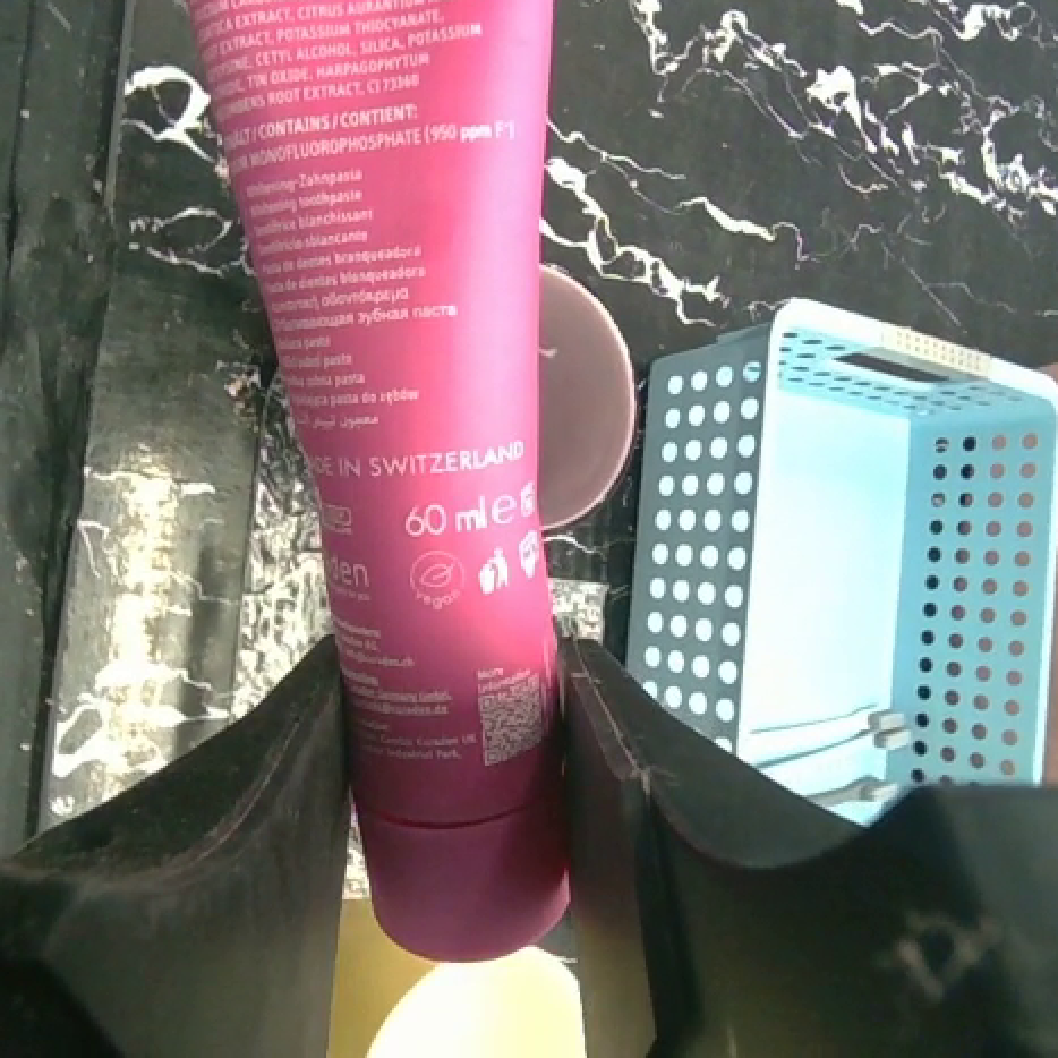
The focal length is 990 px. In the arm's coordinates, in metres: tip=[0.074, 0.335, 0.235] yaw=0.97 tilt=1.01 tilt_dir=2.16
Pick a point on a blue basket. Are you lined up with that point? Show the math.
Blue basket: at (855, 445)
Going straight down, the gripper lands at: (119, 598)
Gap right in the image ≈ 0.373 m
Gap up in the image ≈ 0.070 m
Image right, in the arm's axes = (cos(yaw), sin(yaw)) = (cos(0.97), sin(0.97)) = (0.565, 0.825)
Image up, in the arm's axes = (-sin(yaw), cos(yaw)) = (-0.825, 0.565)
Move = gap right × image right + gap up × image up = 0.373 × (0.565, 0.825) + 0.070 × (-0.825, 0.565) = (0.153, 0.347) m
New position = tip + move = (0.074, 0.335) + (0.153, 0.347) = (0.227, 0.682) m
Distance to move = √(0.153² + 0.347²) = 0.379 m
Lined up (within 0.02 m)? 0.379 ≥ 0.02, so no
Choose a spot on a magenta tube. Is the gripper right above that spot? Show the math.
Magenta tube: at (374, 66)
Going straight down, the gripper lands at: (119, 598)
Gap right in the image ≈ -0.029 m (measured parallel to the ground, though from here the point appears right of the landing spot)
Gap up in the image ≈ 0.063 m
Image right, in the arm's axes = (cos(yaw), sin(yaw)) = (cos(0.97), sin(0.97)) = (0.565, 0.825)
Image up, in the arm's axes = (-sin(yaw), cos(yaw)) = (-0.825, 0.565)
Move = gap right × image right + gap up × image up = -0.029 × (0.565, 0.825) + 0.063 × (-0.825, 0.565) = (-0.068, 0.012) m
New position = tip + move = (0.074, 0.335) + (-0.068, 0.012) = (0.006, 0.347) m
Distance to move = √((-0.068)² + 0.012²) = 0.069 m
Lined up (within 0.02 m)? 0.069 ≥ 0.02, so no
